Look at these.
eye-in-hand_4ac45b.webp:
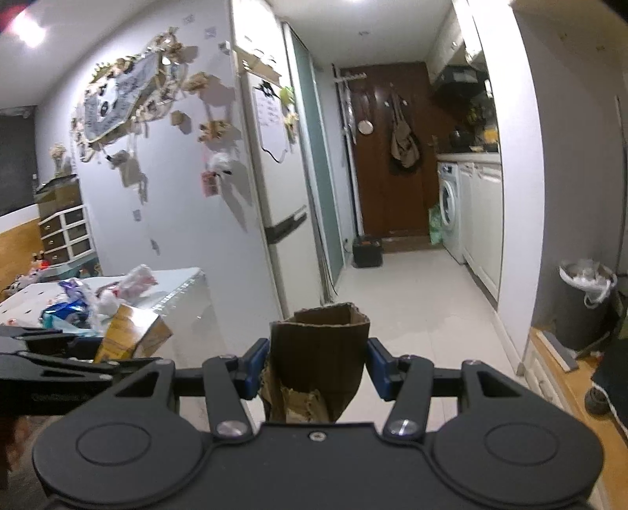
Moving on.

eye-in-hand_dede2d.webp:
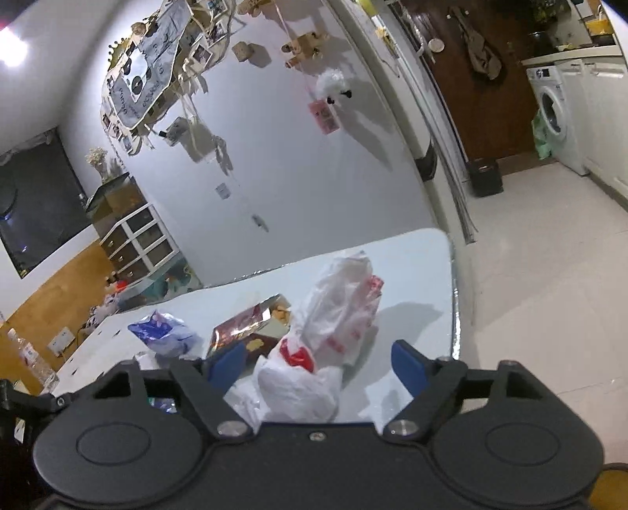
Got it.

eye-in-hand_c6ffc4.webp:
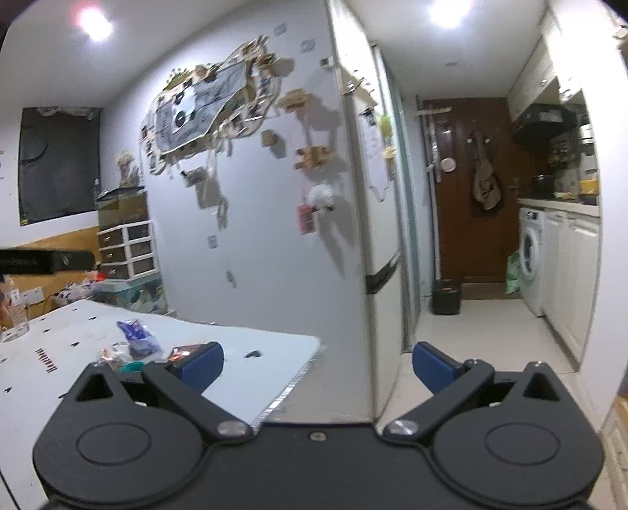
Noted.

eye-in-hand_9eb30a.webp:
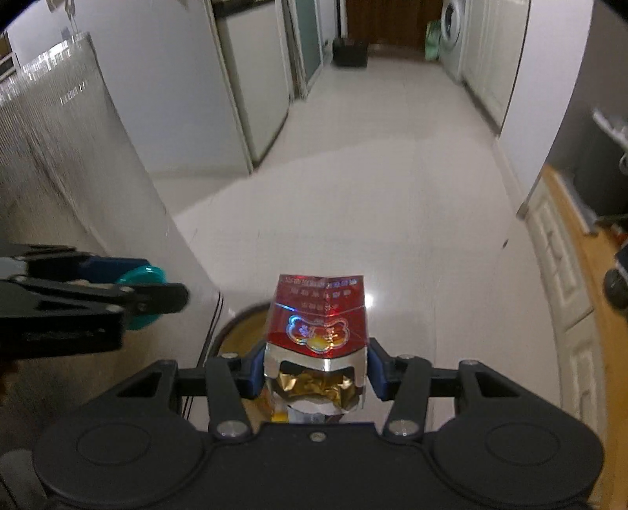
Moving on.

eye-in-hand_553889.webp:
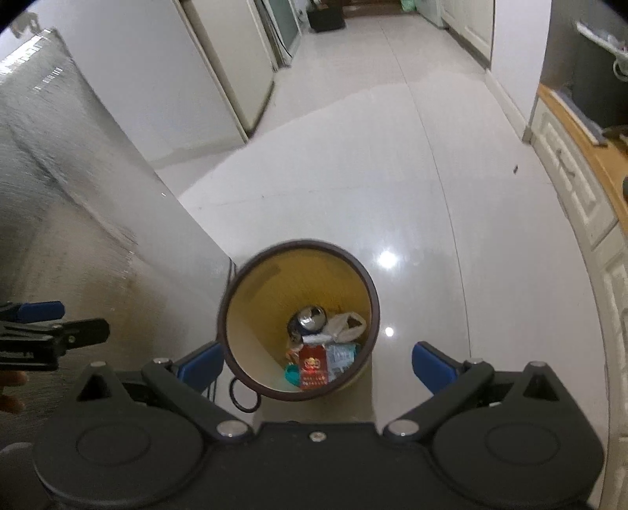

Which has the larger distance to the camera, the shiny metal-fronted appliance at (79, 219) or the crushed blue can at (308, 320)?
The crushed blue can.
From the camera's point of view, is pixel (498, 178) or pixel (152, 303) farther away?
Pixel (498, 178).
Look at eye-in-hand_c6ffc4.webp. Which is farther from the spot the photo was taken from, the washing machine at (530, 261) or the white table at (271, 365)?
The washing machine.
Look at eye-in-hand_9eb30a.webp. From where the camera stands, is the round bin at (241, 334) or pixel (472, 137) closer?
The round bin at (241, 334).
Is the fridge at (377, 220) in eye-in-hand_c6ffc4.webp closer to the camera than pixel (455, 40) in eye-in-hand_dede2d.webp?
Yes.
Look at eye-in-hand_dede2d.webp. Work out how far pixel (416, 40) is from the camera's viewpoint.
1.81 meters.
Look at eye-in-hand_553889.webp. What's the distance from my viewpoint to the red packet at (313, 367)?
0.52 meters.
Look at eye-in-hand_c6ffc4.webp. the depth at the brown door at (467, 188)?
2.57 meters.
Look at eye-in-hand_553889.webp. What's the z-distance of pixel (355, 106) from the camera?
1.04 meters.
